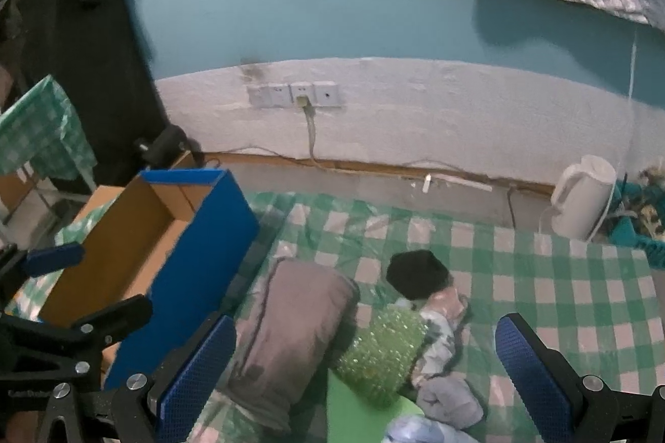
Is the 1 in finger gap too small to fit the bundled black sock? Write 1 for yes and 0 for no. 1
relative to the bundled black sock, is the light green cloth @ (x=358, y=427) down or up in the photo down
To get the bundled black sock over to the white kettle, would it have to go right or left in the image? right
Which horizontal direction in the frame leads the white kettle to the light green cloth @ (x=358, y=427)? left
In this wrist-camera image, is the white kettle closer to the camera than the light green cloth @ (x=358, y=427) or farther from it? farther
